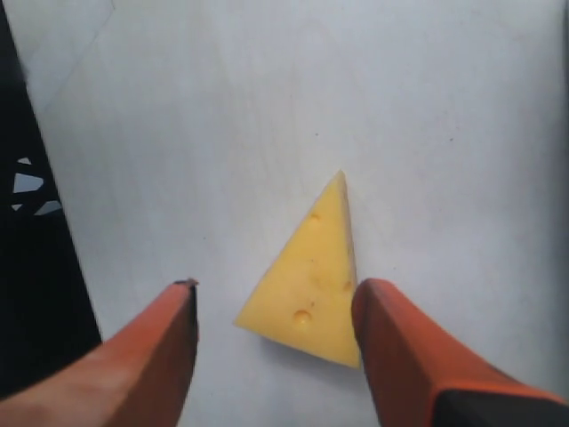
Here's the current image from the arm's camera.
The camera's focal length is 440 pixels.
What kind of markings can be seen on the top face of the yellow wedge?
It has a few small round dents, like the holes in cheese.
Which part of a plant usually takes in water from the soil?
The roots
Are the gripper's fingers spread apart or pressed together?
Spread apart
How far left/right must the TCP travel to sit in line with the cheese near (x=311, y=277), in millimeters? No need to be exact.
11 mm right or so.
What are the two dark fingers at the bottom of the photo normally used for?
Gripping and picking up objects
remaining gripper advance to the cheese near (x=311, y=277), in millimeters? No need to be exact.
The cheese near (x=311, y=277): 38 mm.
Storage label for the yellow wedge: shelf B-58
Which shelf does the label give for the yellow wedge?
The label gives shelf B-58.
